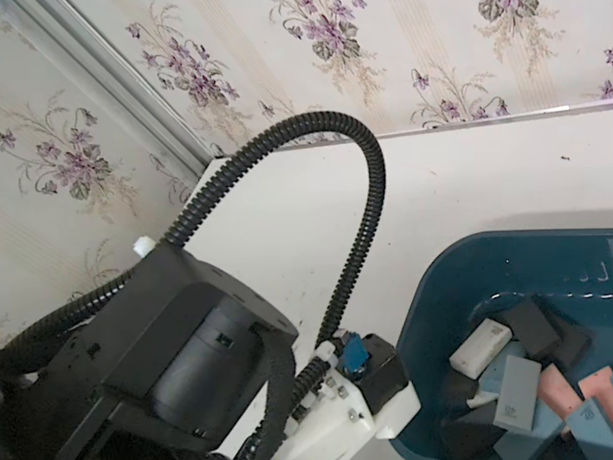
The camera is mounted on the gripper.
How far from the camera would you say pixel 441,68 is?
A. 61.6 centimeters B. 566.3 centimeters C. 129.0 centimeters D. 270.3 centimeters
A
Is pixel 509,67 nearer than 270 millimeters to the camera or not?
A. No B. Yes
A
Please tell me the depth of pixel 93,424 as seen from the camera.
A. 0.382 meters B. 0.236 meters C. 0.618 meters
B
